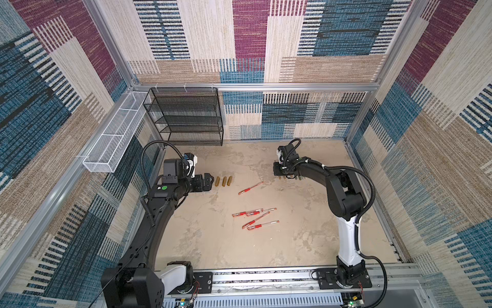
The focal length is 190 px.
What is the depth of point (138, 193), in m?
1.003
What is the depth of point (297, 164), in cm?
76.1
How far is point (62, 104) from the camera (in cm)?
59.8
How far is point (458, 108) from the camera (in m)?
0.604
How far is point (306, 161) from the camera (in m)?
0.751
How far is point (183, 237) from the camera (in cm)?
86.4
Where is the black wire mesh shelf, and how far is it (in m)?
(194, 115), 1.114 m
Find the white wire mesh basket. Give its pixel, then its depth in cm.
(103, 155), 71.3 cm
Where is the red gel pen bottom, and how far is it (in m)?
(255, 226), 0.888 m
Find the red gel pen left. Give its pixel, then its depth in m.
(246, 214), 0.921 m
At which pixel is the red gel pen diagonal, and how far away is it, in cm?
(252, 222), 90.2 cm
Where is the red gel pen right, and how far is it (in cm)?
(256, 212), 93.5 cm
